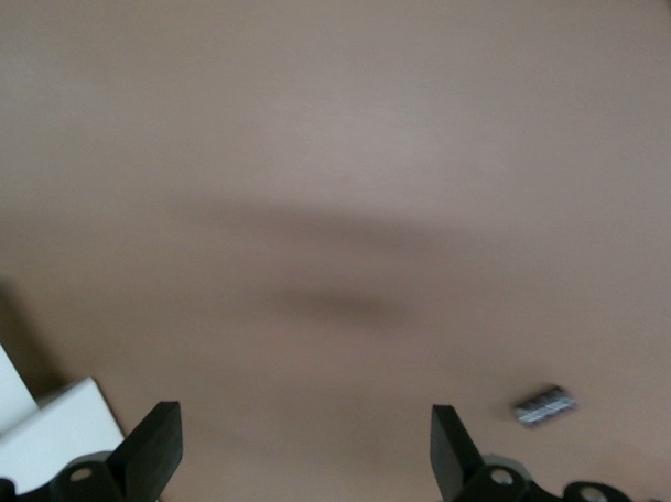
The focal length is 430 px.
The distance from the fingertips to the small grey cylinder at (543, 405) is 0.440 m.
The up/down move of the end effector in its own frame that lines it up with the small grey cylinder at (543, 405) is 0.152 m down.
